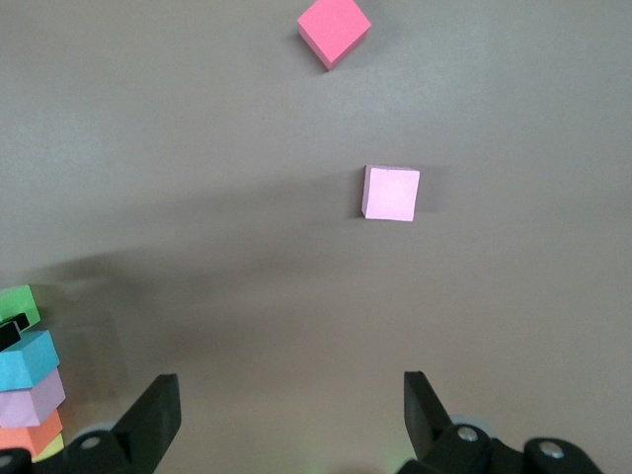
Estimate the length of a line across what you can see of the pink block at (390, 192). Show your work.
Actual size ≈ 6.5 cm
Opposite edges: (389, 220), (392, 166)
Size in pixels = √((392 − 389)² + (220 − 166)²) = 54 px
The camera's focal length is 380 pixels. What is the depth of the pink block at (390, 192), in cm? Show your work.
Distance = focal length × actual size ÷ size in pixels = 380 × 6.5 ÷ 54 = 45.7 cm
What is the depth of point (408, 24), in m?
0.47
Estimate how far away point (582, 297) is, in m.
0.56
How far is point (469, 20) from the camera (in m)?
0.46
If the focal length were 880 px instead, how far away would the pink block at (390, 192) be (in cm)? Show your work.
Distance = focal length × actual size ÷ size in pixels = 880 × 6.5 ÷ 54 = 105.9 cm
